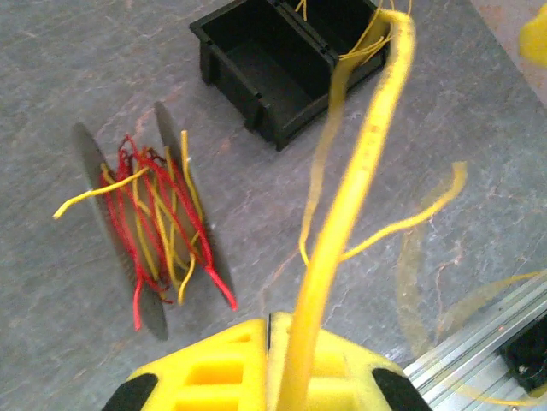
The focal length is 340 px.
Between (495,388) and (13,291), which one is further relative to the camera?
(495,388)

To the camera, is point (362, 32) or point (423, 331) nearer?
point (423, 331)

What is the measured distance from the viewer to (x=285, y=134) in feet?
1.409

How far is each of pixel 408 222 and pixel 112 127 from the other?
41.9cm

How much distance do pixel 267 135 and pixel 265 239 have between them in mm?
139

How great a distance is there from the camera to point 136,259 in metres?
0.233

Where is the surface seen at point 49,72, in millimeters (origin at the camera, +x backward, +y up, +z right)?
(-431, 173, -284)

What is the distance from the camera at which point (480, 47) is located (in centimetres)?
60.4

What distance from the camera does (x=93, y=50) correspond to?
0.452 meters

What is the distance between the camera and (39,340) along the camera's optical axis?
348 millimetres

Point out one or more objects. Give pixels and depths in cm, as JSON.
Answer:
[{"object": "black bin", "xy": [273, 61], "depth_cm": 50.1}]

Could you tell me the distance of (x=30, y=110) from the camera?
0.412 m

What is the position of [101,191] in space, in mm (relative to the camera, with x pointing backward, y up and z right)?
(-202, 9, -102)

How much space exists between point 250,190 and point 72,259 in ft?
0.730

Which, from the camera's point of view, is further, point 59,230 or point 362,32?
point 362,32

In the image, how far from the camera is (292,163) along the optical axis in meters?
0.463

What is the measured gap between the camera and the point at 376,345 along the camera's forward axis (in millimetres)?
415

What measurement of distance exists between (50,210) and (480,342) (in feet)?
1.844
